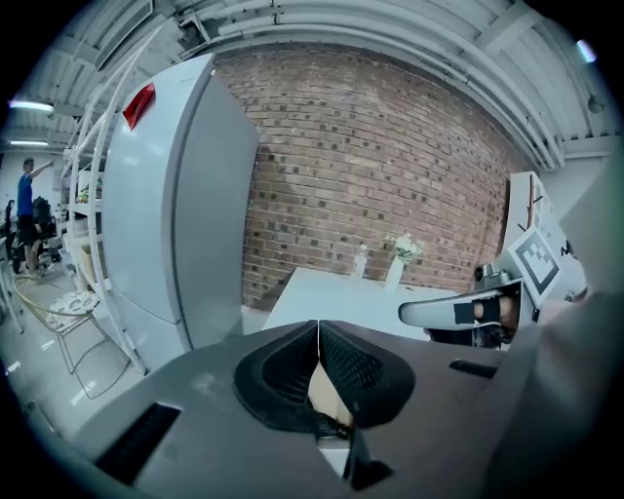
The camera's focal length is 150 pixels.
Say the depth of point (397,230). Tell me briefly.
Maybe 84.4cm.
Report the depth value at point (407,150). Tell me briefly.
Maybe 73.7cm.
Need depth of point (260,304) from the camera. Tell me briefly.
Its depth is about 97.1cm.
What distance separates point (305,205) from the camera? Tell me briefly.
Somewhere near 83.1cm.
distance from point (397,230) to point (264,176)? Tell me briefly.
Approximately 86.8cm.
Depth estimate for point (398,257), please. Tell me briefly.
Close to 72.9cm.
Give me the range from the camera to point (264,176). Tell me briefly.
It's roughly 80.1cm from the lens.
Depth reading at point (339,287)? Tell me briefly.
Point (339,287) sits about 73.2cm away.
